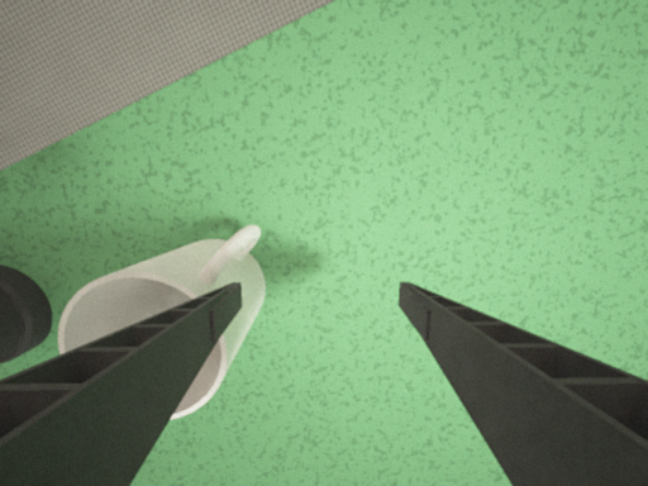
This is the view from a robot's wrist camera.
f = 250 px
<question>From where this photo was taken, how far away is the surface at (x=560, y=106)?</question>
<answer>20.9cm</answer>
<question>Please verify whether the lens is less than 40cm from the mug at pixel (x=157, y=296). True or false?</question>
<answer>true</answer>
<question>Range to the surface at (x=371, y=203)?</question>
<answer>22.2cm</answer>
<question>how far is it the surface at (x=385, y=198) to the mug at pixel (x=157, y=296)</question>
<answer>21.5cm</answer>
<question>Which is nearer in depth, the surface at (x=315, y=330) or the surface at (x=272, y=75)?</question>
<answer>the surface at (x=272, y=75)</answer>
<question>need distance the surface at (x=530, y=260) to the surface at (x=315, y=330)</question>
<answer>21.4cm</answer>
